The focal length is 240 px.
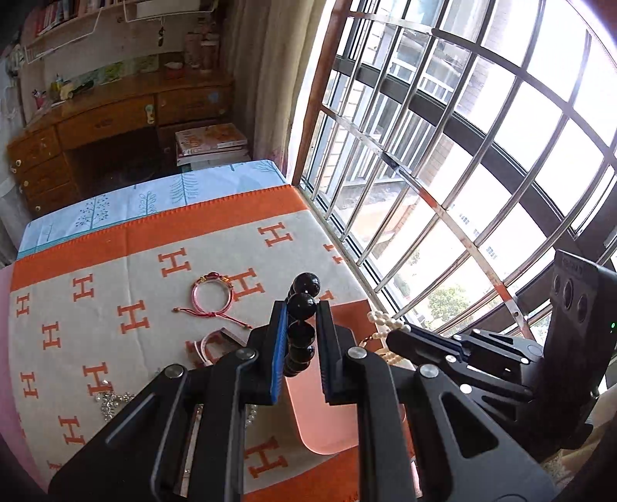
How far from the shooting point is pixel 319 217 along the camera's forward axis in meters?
0.999

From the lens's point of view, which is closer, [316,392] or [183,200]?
[316,392]

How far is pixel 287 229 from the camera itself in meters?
0.421

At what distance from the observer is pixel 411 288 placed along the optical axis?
2.173 ft

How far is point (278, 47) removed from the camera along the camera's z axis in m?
0.487

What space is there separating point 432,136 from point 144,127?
1072mm

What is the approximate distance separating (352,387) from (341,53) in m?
0.930

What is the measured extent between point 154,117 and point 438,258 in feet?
3.821

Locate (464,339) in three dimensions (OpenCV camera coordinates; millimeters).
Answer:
(117, 70, 131)

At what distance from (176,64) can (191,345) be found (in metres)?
1.418

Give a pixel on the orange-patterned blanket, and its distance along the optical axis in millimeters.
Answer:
[127,270], 295 millimeters

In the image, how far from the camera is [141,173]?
3.033 feet

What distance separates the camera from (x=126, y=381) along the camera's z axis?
199 millimetres

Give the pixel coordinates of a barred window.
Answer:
[482, 127]

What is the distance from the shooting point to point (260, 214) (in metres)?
0.431

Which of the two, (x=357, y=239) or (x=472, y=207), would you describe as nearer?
(x=472, y=207)

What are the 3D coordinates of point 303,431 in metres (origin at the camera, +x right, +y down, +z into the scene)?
(0.001, 0.225, 0.216)

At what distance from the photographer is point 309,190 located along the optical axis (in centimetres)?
105.9

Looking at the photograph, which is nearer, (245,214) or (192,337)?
(192,337)
